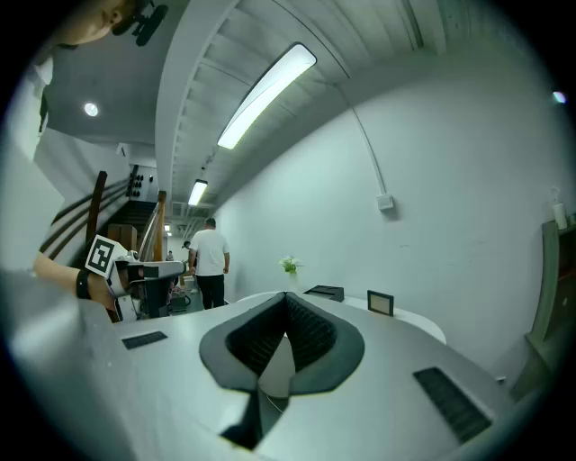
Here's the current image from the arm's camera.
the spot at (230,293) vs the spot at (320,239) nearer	spot at (320,239)
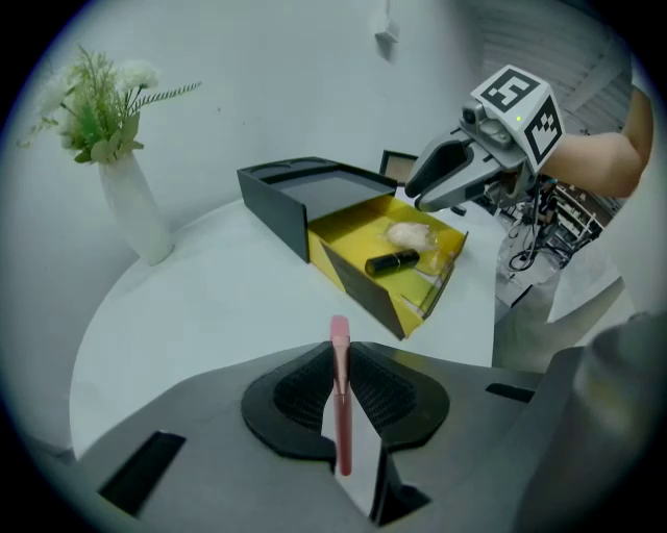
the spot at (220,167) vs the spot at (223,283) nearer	spot at (223,283)
